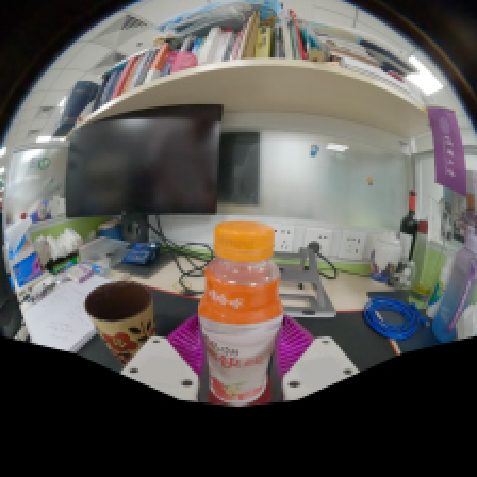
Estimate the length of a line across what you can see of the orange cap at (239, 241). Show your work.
Physical size ≈ 3.0 cm
Endpoints: (216, 241), (273, 241)
Size in pixels = 273 - 216 = 57 px
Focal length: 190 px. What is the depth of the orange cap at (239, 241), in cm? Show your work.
Depth = focal length * physical size / size in pixels = 190 * 3.0 / 57 = 10.0 cm
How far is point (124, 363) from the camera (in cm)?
15.3
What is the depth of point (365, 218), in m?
0.492
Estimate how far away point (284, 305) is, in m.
0.351
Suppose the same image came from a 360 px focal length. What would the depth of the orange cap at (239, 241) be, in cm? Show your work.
Depth = focal length * physical size / size in pixels = 360 * 3.0 / 57 = 18.9 cm
